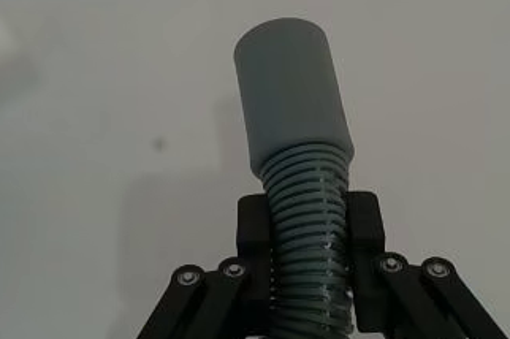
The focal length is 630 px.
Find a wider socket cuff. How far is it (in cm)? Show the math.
Pixel: (290, 94)
Endpoints: (242, 104), (338, 89)
Apparent span = √((338 − 242)² + (104 − 89)²) = 97 px
Physical span ≈ 2.7 cm
Depth = focal length × physical span ÷ apparent span = 630 × 2.7 ÷ 97 = 17.5 cm
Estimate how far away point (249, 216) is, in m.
0.164
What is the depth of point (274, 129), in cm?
16.8
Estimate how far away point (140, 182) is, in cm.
20.8
